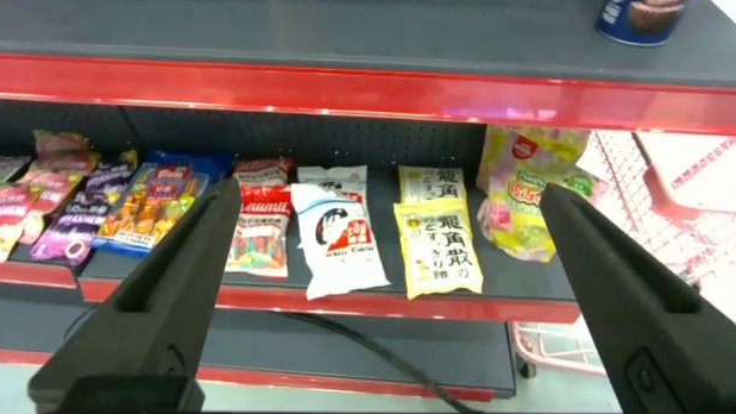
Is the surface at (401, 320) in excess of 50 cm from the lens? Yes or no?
Yes.

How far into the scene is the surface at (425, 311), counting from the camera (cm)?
58.1

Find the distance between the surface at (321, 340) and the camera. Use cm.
88.3

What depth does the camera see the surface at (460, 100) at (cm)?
29.3

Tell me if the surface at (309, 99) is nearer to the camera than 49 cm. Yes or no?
Yes.

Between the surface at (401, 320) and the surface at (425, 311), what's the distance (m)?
0.348

